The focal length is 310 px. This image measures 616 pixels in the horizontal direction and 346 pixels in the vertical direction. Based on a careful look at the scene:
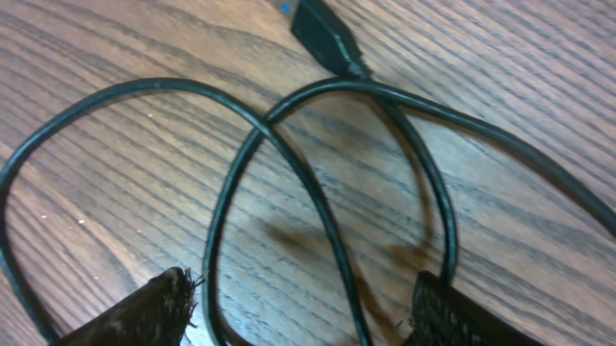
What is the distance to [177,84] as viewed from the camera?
0.132m

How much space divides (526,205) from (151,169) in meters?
0.151

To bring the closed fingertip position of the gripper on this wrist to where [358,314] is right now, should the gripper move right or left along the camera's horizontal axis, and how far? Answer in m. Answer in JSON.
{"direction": "right", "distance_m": 0.021}

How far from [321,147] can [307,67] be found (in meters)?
0.033

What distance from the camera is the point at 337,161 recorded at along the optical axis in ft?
0.407

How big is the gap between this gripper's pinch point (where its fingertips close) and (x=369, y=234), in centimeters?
3.9

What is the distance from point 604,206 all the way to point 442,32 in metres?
0.084

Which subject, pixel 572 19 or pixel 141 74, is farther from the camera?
pixel 141 74

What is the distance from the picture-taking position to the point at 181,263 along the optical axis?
0.135 m

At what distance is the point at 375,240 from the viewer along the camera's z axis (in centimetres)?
12.3

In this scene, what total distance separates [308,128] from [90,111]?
0.099m

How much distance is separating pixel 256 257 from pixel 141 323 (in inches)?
2.59

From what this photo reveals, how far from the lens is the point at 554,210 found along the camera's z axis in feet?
0.370

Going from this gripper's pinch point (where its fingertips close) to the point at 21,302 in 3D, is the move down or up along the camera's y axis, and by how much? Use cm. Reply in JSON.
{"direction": "down", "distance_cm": 2.7}

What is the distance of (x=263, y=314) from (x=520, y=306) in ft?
0.326

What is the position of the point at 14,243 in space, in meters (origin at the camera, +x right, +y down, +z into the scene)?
(-0.138, 0.034, 0.147)

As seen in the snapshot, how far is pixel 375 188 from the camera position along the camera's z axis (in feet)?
0.401

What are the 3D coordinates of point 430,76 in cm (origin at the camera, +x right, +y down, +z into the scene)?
(4.8, -3.6, 11.8)

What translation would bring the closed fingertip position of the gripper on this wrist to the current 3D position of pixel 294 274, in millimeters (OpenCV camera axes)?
(-4, 7, 33)

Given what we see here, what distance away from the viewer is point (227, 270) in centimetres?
13.2

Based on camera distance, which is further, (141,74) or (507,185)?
(141,74)

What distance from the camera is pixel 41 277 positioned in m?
0.146

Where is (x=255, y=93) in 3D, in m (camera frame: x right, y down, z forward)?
(-0.020, -0.032, 0.128)

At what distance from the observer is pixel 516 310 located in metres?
0.116

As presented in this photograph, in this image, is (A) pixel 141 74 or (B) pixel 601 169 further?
(A) pixel 141 74
